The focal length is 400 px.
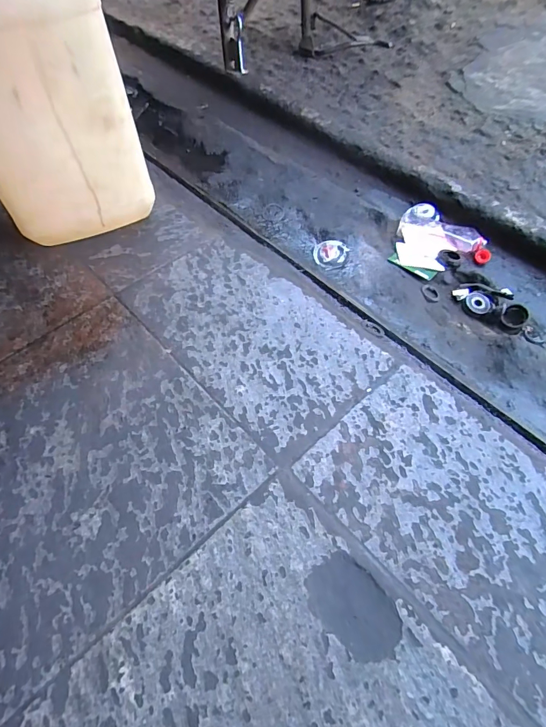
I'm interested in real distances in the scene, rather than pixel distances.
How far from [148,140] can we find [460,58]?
0.72 meters

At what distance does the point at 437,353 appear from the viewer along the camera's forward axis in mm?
483

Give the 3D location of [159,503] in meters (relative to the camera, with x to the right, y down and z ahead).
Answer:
(-0.101, 0.125, 0.357)

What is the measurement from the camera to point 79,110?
0.42 meters

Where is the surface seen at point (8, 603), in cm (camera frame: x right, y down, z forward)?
(-21.0, 19.0, 31.8)

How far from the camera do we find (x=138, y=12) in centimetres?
102.5

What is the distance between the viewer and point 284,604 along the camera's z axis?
314 millimetres

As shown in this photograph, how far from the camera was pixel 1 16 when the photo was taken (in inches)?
13.35

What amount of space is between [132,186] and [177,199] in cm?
9.9

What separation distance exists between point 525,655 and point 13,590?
1.303 ft

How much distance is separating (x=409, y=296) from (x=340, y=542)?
0.34m

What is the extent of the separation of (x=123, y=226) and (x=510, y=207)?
56.7cm

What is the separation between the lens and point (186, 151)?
2.361 feet

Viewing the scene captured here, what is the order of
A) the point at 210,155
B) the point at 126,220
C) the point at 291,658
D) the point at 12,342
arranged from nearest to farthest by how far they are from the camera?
the point at 291,658 < the point at 12,342 < the point at 126,220 < the point at 210,155

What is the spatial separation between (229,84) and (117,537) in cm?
88.8

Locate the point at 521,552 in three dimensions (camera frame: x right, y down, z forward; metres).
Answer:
(0.207, 0.157, 0.334)

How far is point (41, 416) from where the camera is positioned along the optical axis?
1.322ft

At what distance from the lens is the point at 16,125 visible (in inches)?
15.94

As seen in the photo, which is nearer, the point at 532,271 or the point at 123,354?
the point at 123,354

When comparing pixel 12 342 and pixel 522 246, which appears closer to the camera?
pixel 12 342

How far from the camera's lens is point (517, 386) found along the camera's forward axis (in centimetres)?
45.5

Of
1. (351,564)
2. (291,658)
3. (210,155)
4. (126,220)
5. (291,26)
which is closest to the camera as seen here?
(291,658)

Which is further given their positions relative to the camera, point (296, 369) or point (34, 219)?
point (34, 219)
